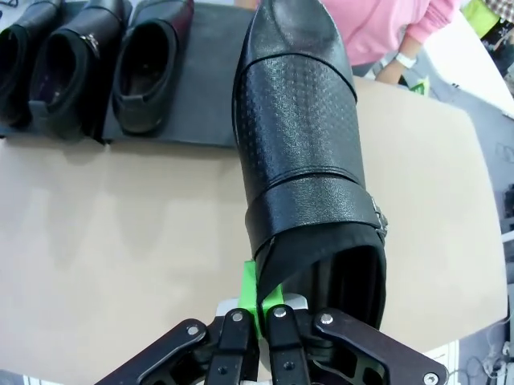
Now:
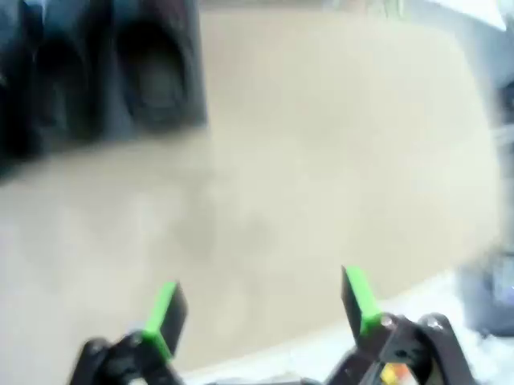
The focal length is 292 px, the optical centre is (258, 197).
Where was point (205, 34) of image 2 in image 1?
hidden
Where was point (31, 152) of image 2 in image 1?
[91, 132]
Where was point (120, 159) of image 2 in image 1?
[163, 169]
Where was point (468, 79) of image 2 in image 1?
[484, 168]
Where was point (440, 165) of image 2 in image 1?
[451, 241]
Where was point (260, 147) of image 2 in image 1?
hidden
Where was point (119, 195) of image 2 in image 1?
[153, 198]
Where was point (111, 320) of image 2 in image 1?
[106, 313]
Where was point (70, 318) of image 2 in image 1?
[65, 298]
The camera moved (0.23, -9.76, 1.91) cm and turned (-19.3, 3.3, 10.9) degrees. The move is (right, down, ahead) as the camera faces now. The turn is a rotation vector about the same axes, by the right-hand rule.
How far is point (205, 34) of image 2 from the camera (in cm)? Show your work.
In image 1: hidden, so can't triangulate
Depth by eye: about 40.3 cm
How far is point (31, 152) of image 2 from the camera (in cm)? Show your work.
In image 1: (91, 132)
Lens distortion: too large to triangulate
Depth by eye: about 27.9 cm
